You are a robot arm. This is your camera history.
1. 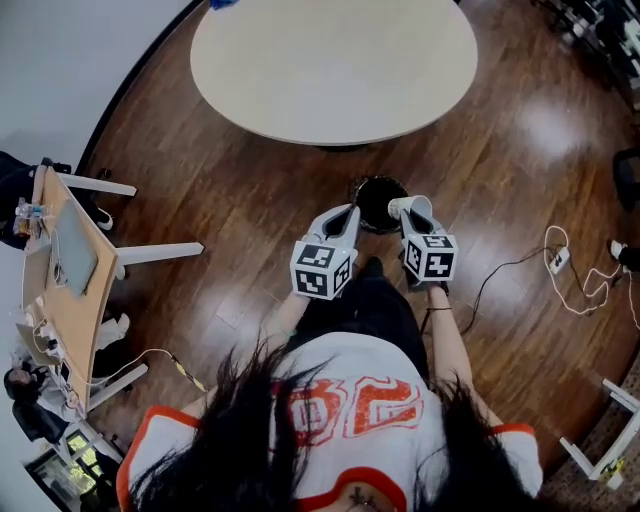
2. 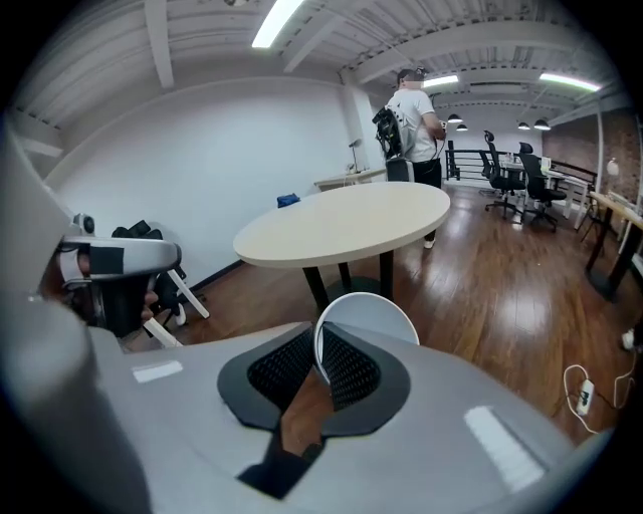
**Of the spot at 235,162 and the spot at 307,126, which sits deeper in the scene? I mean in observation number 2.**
The spot at 307,126

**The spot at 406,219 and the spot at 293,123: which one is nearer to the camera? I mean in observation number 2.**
The spot at 406,219

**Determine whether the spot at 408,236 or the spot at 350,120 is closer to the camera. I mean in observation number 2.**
The spot at 408,236

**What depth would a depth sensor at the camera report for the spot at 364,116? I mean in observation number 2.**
217 centimeters

